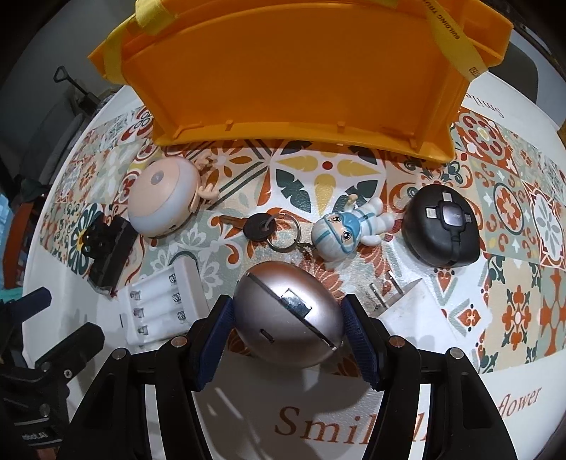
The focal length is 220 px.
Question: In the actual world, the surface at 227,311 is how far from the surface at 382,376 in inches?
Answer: 3.0

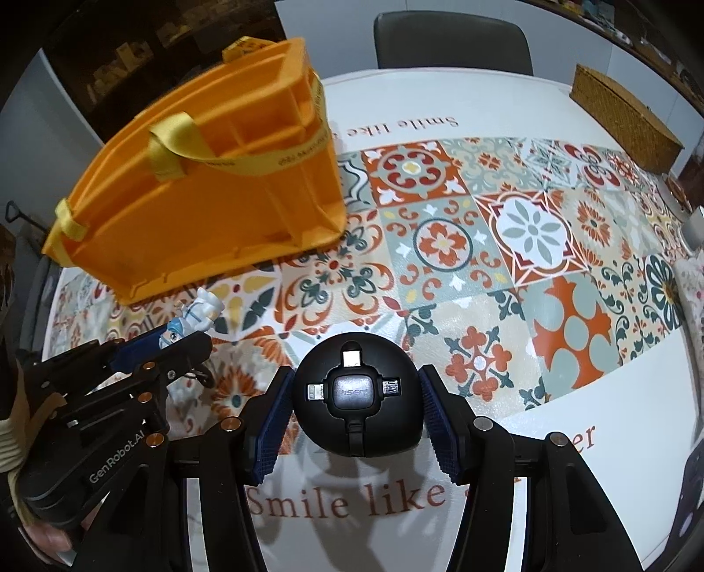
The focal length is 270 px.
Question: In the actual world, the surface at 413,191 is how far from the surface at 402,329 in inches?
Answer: 5.4

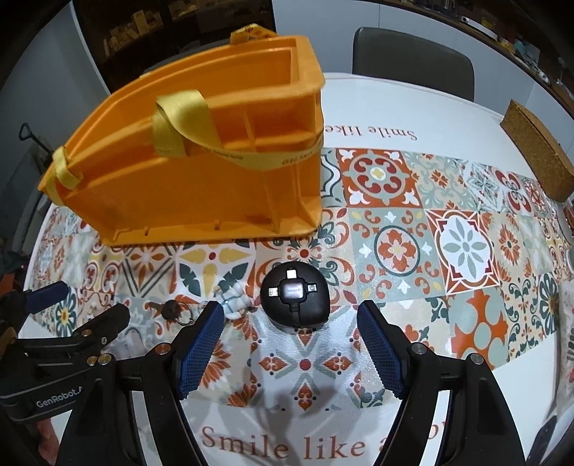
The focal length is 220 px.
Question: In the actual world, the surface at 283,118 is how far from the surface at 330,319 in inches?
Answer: 6.0

